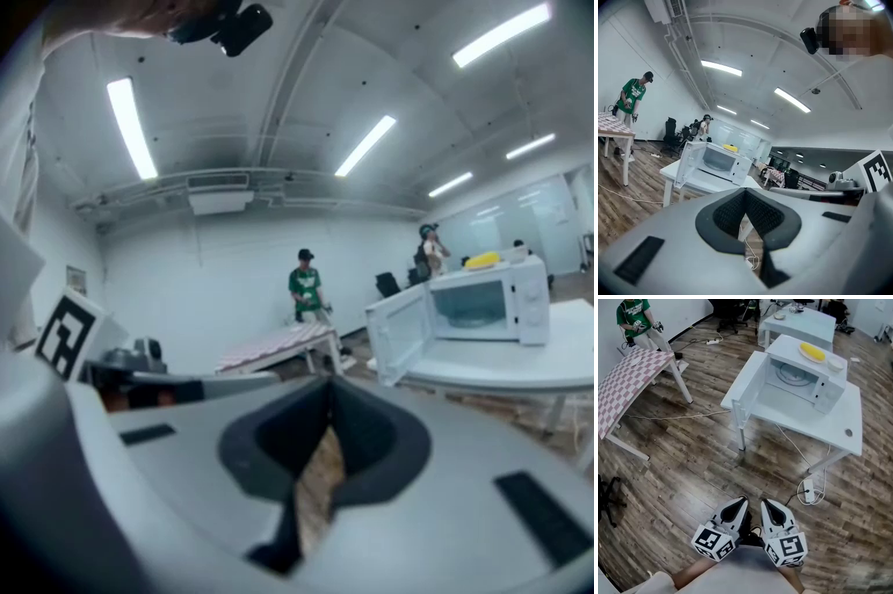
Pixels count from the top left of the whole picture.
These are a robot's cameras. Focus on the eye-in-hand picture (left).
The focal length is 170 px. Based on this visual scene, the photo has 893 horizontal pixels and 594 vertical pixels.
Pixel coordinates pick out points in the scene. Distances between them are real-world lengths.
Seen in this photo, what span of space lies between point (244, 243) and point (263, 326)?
5.021 feet

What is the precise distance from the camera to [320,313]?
8.689 ft

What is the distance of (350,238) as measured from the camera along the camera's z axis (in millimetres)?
3882

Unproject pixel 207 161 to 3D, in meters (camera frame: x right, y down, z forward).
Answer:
(-1.597, -2.221, 2.419)

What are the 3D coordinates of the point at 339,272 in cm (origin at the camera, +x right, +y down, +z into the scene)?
(91.1, -52.0, 369.2)

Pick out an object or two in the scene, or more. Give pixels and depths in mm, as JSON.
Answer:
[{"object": "microwave", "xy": [490, 302], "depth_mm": 485}]

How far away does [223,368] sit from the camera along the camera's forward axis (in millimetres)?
1234

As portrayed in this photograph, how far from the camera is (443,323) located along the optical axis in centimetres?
61.0

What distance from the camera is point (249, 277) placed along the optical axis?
10.303 ft

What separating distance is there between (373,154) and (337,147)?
3.287 feet

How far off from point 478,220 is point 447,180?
5.009 ft

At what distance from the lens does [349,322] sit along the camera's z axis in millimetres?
3625

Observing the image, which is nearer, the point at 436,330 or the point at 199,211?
the point at 436,330

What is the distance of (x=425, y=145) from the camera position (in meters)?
2.529

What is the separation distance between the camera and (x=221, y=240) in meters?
3.036

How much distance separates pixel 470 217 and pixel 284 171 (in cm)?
517.5

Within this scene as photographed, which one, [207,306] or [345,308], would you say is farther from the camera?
[345,308]
